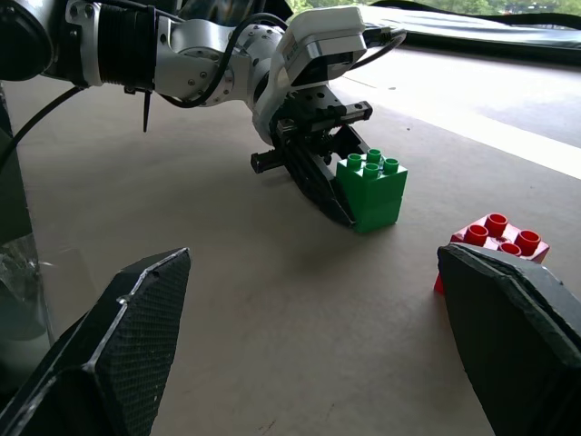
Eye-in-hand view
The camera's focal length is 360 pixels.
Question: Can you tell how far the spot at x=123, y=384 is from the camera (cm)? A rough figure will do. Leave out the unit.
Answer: 6

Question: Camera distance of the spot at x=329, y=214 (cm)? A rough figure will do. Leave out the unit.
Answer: 25

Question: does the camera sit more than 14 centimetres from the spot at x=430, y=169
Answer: yes

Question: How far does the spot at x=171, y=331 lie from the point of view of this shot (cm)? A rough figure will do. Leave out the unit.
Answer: 8

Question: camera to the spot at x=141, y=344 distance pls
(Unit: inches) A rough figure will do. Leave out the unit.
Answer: 3

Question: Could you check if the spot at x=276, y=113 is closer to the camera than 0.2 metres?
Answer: no

